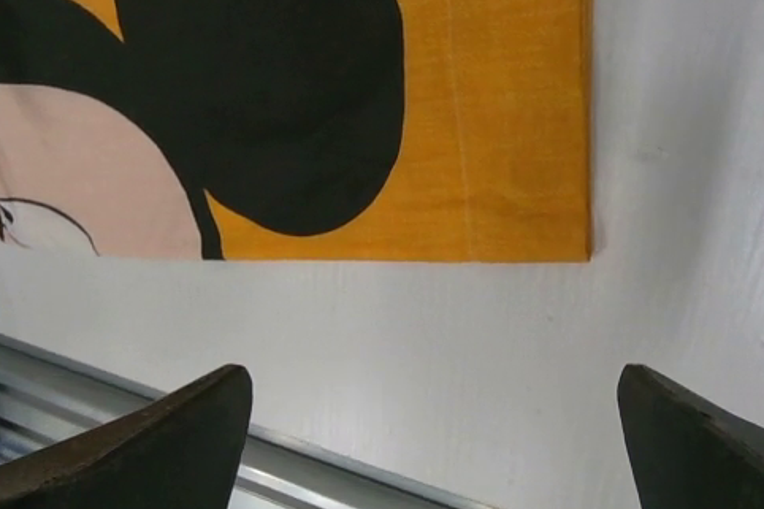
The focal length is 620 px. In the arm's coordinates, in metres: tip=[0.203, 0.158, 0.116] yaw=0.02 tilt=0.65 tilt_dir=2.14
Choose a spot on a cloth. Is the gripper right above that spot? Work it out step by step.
Cloth: at (183, 80)
Where the gripper would land: (531, 262)
Error right in the image: about -0.155 m
Error up in the image: about 0.064 m
Image right, in the arm's axes = (cos(yaw), sin(yaw)) = (cos(0.02), sin(0.02)) = (1.000, 0.020)
Image up, in the arm's axes = (-sin(yaw), cos(yaw)) = (-0.020, 1.000)
Move = error right * image right + error up * image up = -0.155 * (1.000, 0.020) + 0.064 * (-0.020, 1.000) = (-0.156, 0.061) m
Target = tip + move = (0.203, 0.158) + (-0.156, 0.061) = (0.047, 0.219) m
Distance to move = sqrt((-0.156)^2 + 0.061^2) = 0.168 m
Lined up (within 0.02 m)? 0.168 >= 0.02, so no
